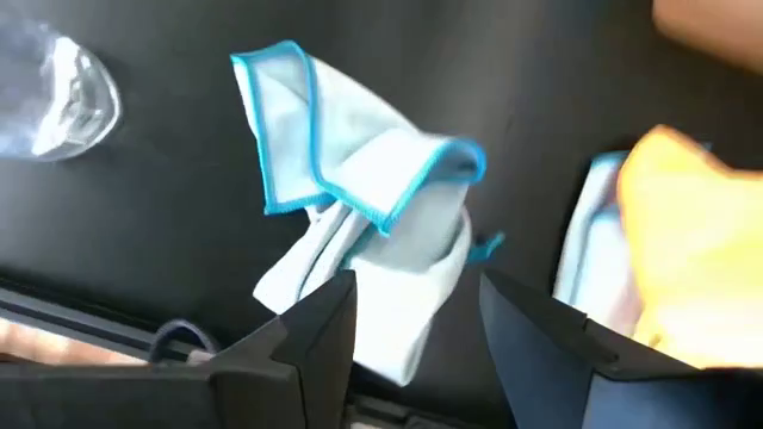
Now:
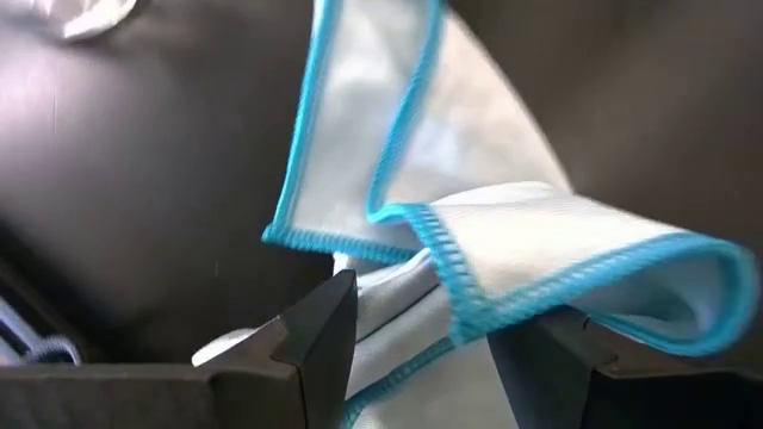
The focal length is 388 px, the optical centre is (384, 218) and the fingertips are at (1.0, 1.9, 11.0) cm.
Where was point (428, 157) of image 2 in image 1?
[334, 138]
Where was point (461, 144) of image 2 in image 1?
[349, 124]
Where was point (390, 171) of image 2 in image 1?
[317, 153]
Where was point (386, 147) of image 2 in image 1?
[310, 142]
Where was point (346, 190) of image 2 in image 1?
[299, 171]
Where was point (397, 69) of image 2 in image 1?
[298, 98]
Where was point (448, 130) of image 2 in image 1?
[339, 119]
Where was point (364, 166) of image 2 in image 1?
[303, 156]
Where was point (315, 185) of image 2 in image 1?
[281, 175]
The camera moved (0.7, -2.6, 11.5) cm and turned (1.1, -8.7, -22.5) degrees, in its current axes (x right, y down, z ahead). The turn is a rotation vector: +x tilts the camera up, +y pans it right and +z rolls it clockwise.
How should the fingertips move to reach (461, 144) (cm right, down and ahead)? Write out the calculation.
Match in image 1: (349, 124)
Lens distortion: small, but the point shifts too little to triangulate reliably
Depth by eye ~ 13.7 cm
Right of the camera = (x - centre x) * depth / focal length = (461 - 384) * 13.7 / 388 = 2.7 cm
Down from the camera = (y - centre y) * depth / focal length = (144 - 218) * 13.7 / 388 = -2.6 cm
From the fingertips = (right, down, depth) - fingertips = (2.7, -2.6, 13.7) - (1.0, 1.9, 11.0) = (1.7, -4.5, 2.7) cm
Is that point where the fingertips would close? no
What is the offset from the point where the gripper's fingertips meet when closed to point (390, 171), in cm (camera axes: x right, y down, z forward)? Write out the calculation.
Match in image 1: (317, 153)
Lens distortion: small, but the point shifts too little to triangulate reliably
Depth by eye ~ 13.6 cm
Right of the camera = (x - centre x) * depth / focal length = (390 - 384) * 13.6 / 388 = 0.2 cm
Down from the camera = (y - centre y) * depth / focal length = (171 - 218) * 13.6 / 388 = -1.6 cm
From the fingertips = (right, down, depth) - fingertips = (0.2, -1.6, 13.6) - (1.0, 1.9, 11.0) = (-0.8, -3.5, 2.6) cm
Is that point where the fingertips would close? no
